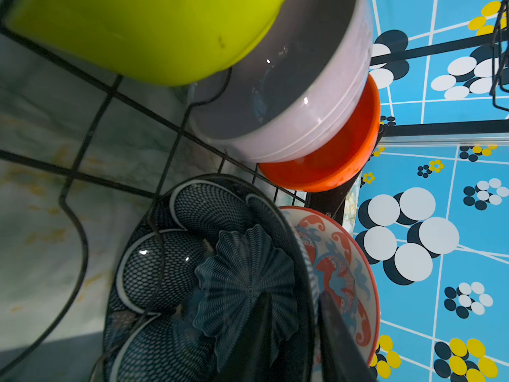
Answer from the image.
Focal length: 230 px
For the jaws to reach the orange bowl located at column 336, row 160, they need to travel 3.4 cm right, 2.4 cm up and 9.0 cm forward.
Only counting the approach direction, the lime-green bowl located at column 161, row 24 is forward of the fingertip plane by 1.2 cm.
Measured at the fingertips, my distance to the red-blue floral bowl located at column 339, row 268 is 9.1 cm.
The planar move that aligns the end effector with the lime-green bowl located at column 161, row 24 is 3.6 cm left and 9.5 cm up.
